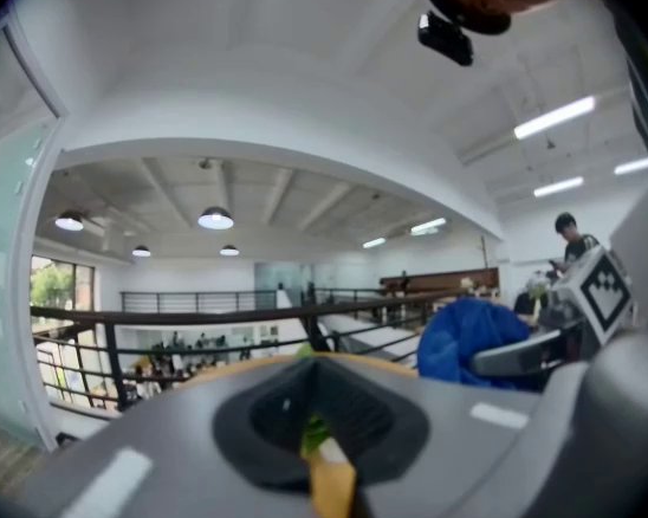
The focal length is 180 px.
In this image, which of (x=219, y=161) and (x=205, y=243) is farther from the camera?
(x=205, y=243)

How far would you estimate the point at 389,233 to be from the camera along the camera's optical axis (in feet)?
22.375

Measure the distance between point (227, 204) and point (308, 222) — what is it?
9.179ft

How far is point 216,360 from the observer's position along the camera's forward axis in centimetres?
521.7

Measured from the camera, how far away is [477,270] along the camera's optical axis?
15.242 feet

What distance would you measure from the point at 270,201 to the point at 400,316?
4919mm

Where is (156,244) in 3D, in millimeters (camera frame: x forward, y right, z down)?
(4703, -5757, -595)

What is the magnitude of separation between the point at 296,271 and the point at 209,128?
6.678 m

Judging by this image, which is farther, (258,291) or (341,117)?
(258,291)

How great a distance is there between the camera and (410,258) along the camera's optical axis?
6.721m

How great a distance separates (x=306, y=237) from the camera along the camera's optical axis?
7.505 meters

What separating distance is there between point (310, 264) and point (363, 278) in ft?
8.792

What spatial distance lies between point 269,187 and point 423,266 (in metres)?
5.894

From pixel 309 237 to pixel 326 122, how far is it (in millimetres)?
6141

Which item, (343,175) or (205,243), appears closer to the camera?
(343,175)

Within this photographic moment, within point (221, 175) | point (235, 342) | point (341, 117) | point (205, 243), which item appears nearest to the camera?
point (341, 117)

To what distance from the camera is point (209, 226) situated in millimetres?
2489

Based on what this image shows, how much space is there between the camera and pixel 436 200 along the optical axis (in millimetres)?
2045

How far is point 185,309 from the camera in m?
5.015

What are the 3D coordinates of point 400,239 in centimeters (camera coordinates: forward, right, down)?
(717.2, 318.3, -83.1)

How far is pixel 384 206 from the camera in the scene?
532.8 centimetres

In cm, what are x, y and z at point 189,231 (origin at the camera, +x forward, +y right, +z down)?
(535.4, -475.4, -105.2)

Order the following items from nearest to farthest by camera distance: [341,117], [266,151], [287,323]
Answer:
[266,151] < [341,117] < [287,323]
